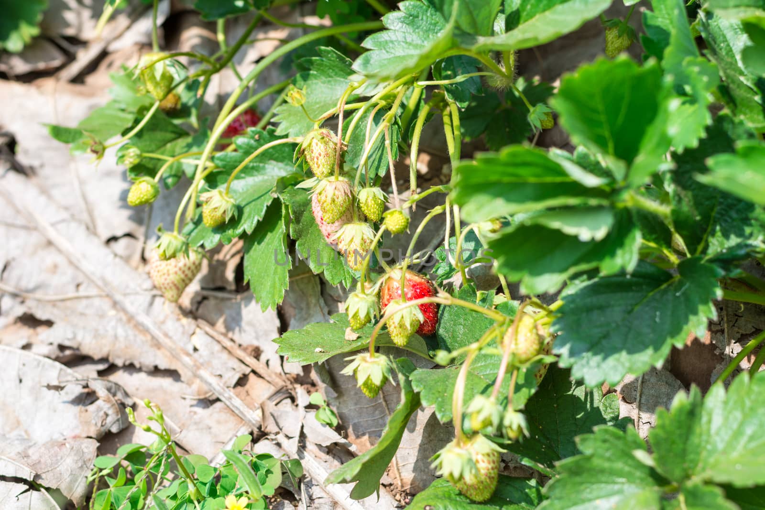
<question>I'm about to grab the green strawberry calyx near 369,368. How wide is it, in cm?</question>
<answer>Somewhere near 1.9 centimetres.</answer>
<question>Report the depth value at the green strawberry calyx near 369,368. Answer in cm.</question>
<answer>It's roughly 36.8 centimetres from the lens.</answer>
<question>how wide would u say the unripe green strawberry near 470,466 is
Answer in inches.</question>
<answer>It's about 0.8 inches across.</answer>
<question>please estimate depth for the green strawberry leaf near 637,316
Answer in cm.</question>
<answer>The depth is 32.6 centimetres.</answer>
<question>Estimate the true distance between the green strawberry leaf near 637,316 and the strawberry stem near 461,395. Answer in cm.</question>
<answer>About 6.9 centimetres apart.</answer>
